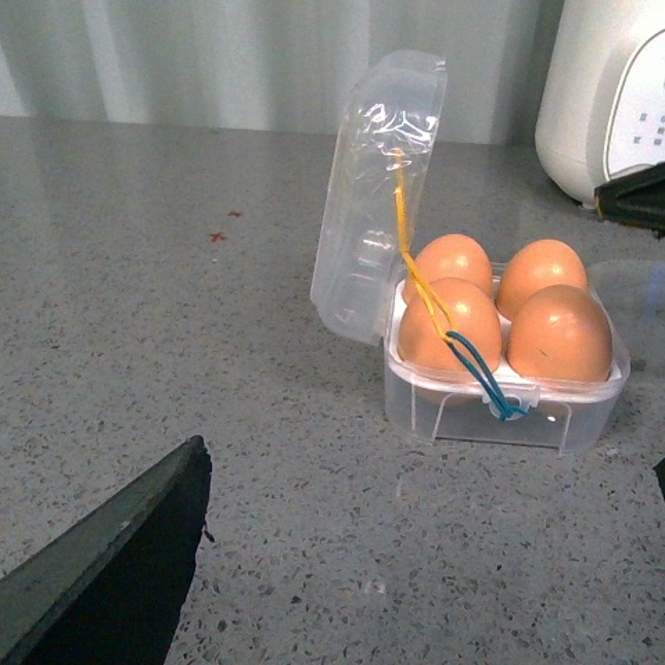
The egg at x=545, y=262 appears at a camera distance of 255 millimetres.
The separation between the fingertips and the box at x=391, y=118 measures 113 millimetres.
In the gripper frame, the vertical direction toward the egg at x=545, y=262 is down.
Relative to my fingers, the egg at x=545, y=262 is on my right.
